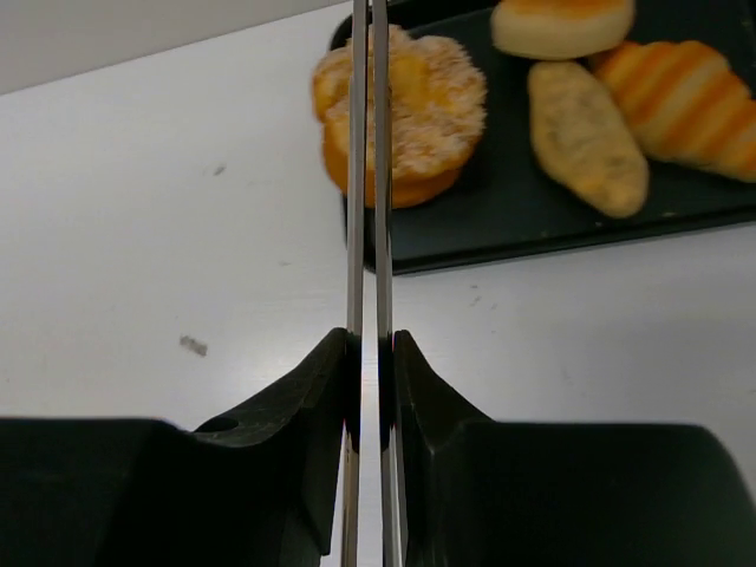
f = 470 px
The Euclidean distance from the croissant at (679, 99) to the small roll at (561, 24) measures 9.7 centimeters.
The Euclidean distance from the orange muffin-like bread at (414, 112) to the oval roll at (587, 141) measures 12.6 centimeters.
Measured end to end, the oval roll at (587, 141) is approximately 13.1 centimeters.
The black tray and the croissant differ in depth, and the closer of them is the croissant.
